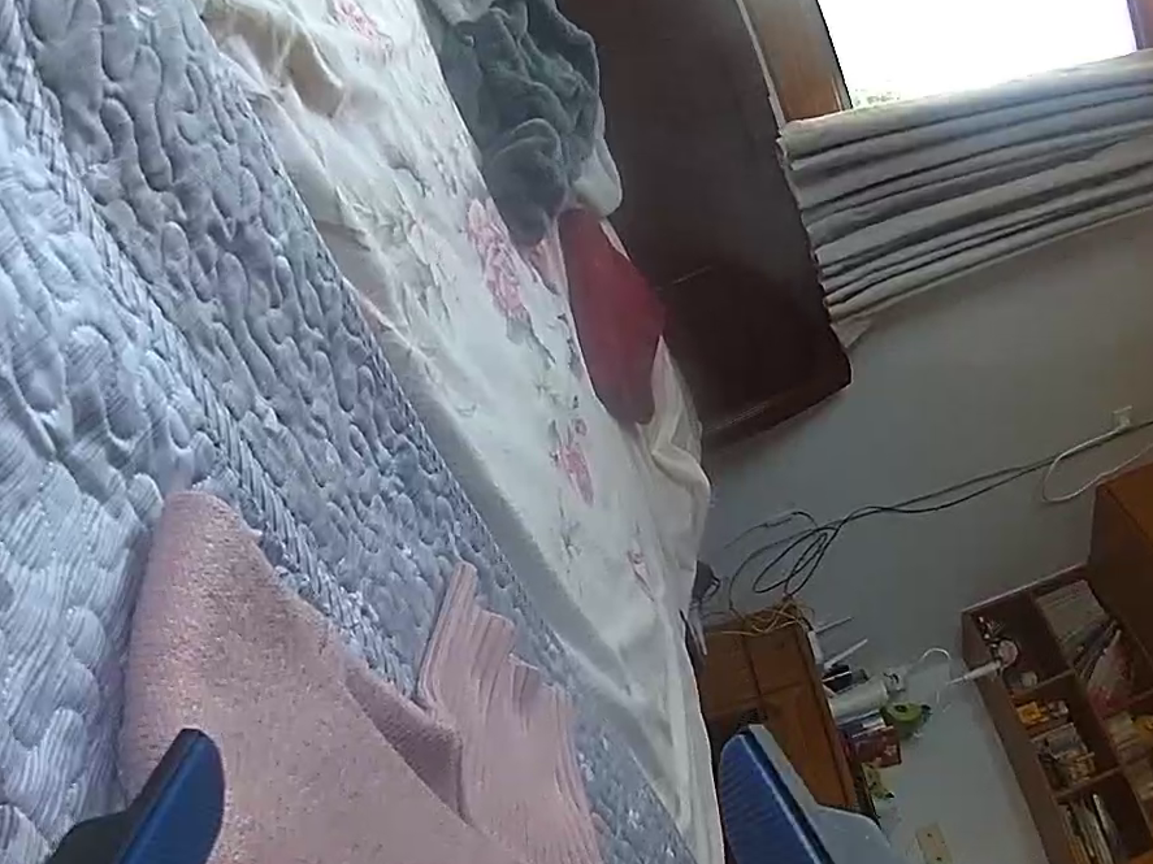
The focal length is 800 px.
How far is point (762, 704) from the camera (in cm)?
217.7
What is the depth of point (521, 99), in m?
0.912
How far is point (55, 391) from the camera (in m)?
0.198
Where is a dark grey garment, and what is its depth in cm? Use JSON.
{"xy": [518, 65], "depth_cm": 92.0}
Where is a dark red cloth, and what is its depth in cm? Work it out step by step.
Location: (618, 317)
Edges: (598, 216), (640, 424)
Apparent span = sqrt((640 - 598)^2 + (424 - 216)^2) = 212 px
Actual span ≈ 36.2 cm
Depth = focal length * actual span / apparent span = 800 * 36.2 / 212 = 136.6 cm
